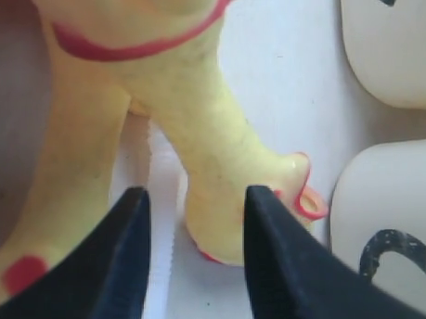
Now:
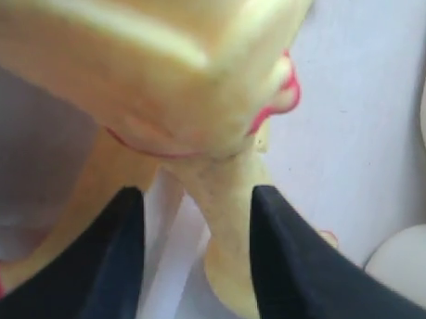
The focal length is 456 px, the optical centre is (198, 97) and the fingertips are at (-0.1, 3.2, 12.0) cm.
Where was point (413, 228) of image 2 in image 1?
[364, 152]
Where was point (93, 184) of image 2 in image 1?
[58, 149]
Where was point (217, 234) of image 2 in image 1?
[196, 169]
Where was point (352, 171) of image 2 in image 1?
[299, 109]
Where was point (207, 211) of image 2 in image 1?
[183, 144]
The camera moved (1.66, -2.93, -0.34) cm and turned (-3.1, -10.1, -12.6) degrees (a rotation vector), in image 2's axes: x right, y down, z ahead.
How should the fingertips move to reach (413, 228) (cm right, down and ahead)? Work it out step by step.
In image 1: (364, 152)
Lens distortion: small
Corrected for the turn = (364, 152) rotated by (3.1, 10.1, 12.6) degrees = (445, 177)
Disparity in y = 177 - 228 = -51 px
Pixels from centre = 177 - 97 = 80 px
Depth = (focal length * move down - pixels from centre * move ahead) / disparity = (456 * (-2.93) - 80 * (-0.34)) / (-51) = (-1336.08 - (-27.2)) / (-51) = -1308.88 / (-51) = 25.7 cm
Right of the camera = (x - centre x) * depth / focal length = (413 - 198) * 25.7 / 456 = 12.1 cm
Down from the camera = (y - centre y) * depth / focal length = (228 - 97) * 25.7 / 456 = 7.4 cm
From the fingertips = (right, down, depth) - fingertips = (12.1, 7.4, 25.7) - (-0.1, 3.2, 12.0) = (12.2, 4.2, 13.7) cm
If I closed now, would that point be between the fingertips? no
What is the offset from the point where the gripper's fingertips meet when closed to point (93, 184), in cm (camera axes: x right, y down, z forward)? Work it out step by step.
In image 1: (58, 149)
Lens distortion: small
Corrected for the turn = (58, 149) rotated by (3.1, 10.1, 12.6) degrees = (137, 101)
Disparity in y = 101 - 184 = -83 px
Pixels from centre = 101 - 97 = 4 px
Depth = (focal length * move down - pixels from centre * move ahead) / disparity = (456 * (-2.93) - 4 * (-0.34)) / (-83) = (-1336.08 - (-1.36)) / (-83) = -1334.72 / (-83) = 16.1 cm
Right of the camera = (x - centre x) * depth / focal length = (93 - 198) * 16.1 / 456 = -3.7 cm
Down from the camera = (y - centre y) * depth / focal length = (184 - 97) * 16.1 / 456 = 3.1 cm
From the fingertips = (right, down, depth) - fingertips = (-3.7, 3.1, 16.1) - (-0.1, 3.2, 12.0) = (-3.6, -0.1, 4.1) cm
If I closed now, would that point be between the fingertips? no
